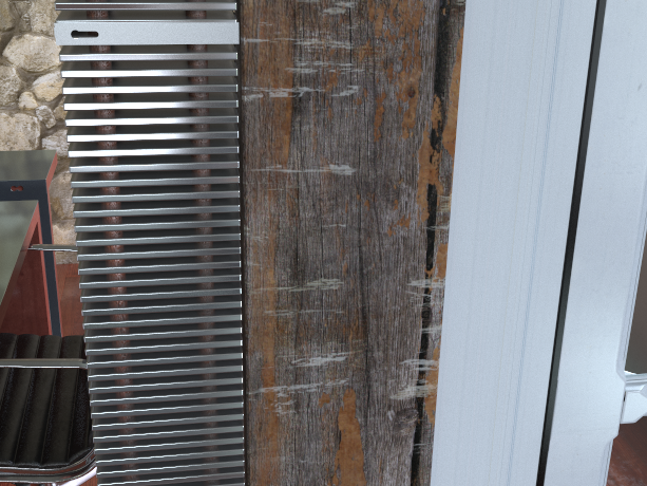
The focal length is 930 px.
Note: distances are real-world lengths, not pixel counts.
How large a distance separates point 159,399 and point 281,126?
0.22m

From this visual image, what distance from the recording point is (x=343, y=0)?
2.01ft

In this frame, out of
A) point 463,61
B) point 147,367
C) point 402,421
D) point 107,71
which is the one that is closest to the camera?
point 107,71

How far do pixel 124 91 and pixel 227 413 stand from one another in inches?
10.1

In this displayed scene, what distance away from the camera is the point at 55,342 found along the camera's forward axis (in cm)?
235

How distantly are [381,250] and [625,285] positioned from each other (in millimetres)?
207

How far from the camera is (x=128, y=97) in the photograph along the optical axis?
0.62 meters

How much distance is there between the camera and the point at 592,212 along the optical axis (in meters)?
0.71

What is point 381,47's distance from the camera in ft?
2.06

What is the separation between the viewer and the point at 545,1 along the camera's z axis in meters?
0.64

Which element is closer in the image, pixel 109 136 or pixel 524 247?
pixel 109 136

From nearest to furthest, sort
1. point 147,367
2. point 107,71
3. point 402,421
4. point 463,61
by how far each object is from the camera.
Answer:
point 107,71 → point 463,61 → point 147,367 → point 402,421

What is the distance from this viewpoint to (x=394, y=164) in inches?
26.1

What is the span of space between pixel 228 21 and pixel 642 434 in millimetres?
514

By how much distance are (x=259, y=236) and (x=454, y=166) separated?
0.15 metres

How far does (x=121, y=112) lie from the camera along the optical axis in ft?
2.04

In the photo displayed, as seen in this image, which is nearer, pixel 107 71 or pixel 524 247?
pixel 107 71

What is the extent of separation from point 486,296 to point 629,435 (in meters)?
0.21

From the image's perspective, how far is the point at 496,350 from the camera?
747 millimetres

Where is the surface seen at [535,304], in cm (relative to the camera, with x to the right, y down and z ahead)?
(17, 5, 74)

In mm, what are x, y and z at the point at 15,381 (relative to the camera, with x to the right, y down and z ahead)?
(-702, 316, 2156)

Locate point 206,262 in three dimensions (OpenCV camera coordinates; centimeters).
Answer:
(-8, 1, 66)

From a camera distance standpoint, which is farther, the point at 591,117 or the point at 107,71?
the point at 591,117
